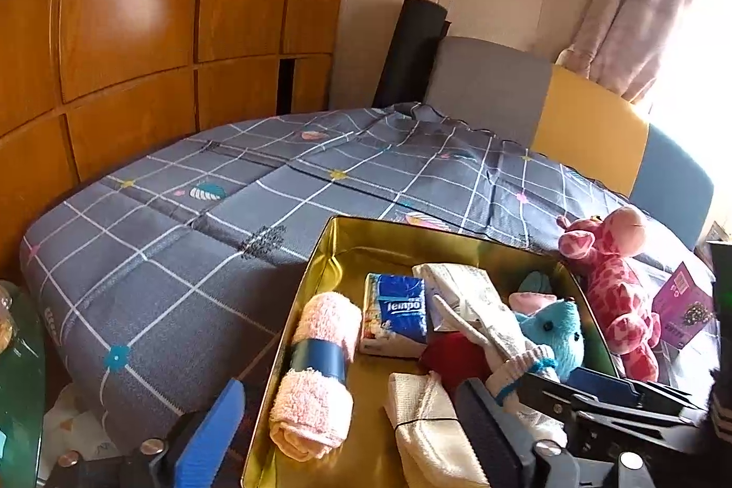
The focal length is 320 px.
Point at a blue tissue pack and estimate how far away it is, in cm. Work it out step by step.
Pixel: (393, 301)
Endpoints: (363, 313), (426, 318)
Apparent span = sqrt((426 - 363)^2 + (318 - 313)^2) = 63 px
Physical span: about 5.2 cm
Depth = focal length * physical span / apparent span = 320 * 5.2 / 63 = 26.4 cm
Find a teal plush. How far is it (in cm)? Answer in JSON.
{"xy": [556, 325], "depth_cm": 22.3}
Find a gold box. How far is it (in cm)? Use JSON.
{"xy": [355, 486], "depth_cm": 18.3}
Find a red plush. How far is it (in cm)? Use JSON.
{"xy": [451, 356], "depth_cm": 23.6}
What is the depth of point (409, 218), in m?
0.428
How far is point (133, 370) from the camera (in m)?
0.218
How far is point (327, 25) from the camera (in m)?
0.976
